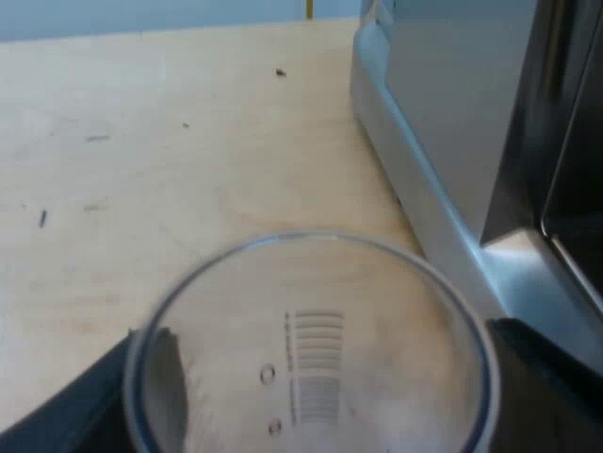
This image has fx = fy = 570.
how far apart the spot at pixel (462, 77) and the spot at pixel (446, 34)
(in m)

approx. 0.020 metres

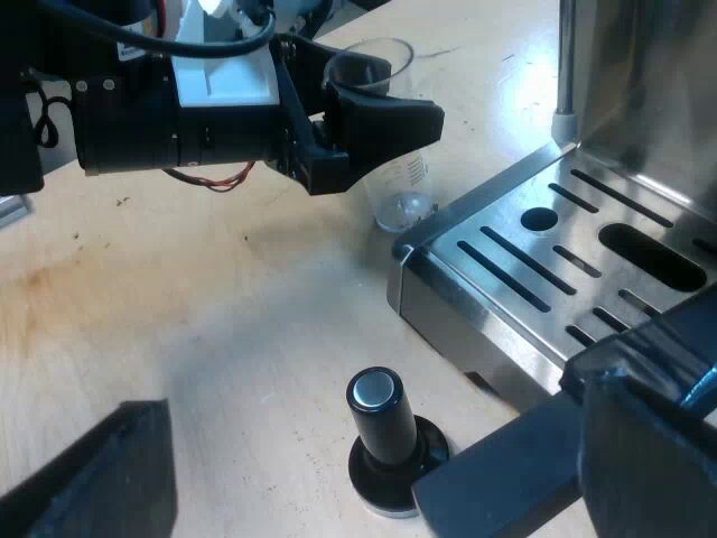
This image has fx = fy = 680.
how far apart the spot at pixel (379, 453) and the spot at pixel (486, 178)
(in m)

approx. 0.239 metres

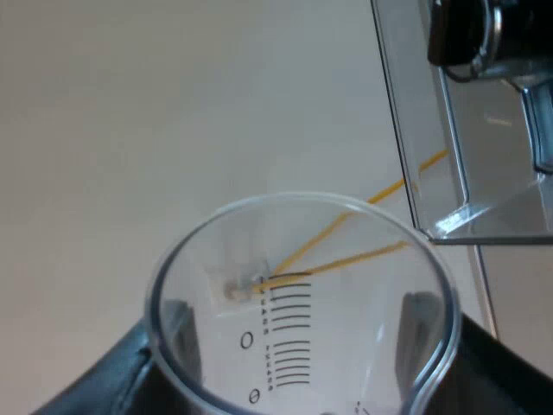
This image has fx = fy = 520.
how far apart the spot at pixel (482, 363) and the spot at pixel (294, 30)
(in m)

approx. 0.868 metres

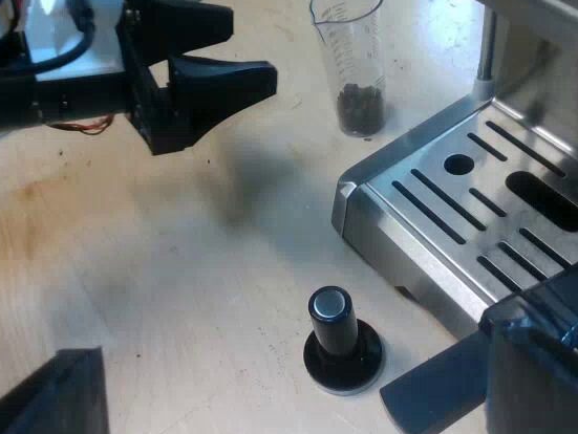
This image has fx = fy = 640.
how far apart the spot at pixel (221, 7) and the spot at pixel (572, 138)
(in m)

approx. 0.251 metres

